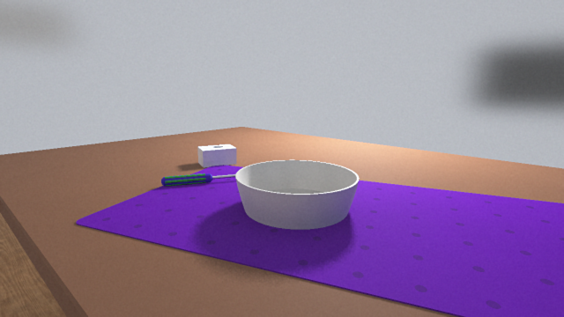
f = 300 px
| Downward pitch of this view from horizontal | 13 degrees |
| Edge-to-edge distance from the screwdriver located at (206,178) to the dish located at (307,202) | 6 cm |
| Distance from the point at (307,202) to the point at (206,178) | 20 cm |
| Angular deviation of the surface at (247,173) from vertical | 11 degrees |
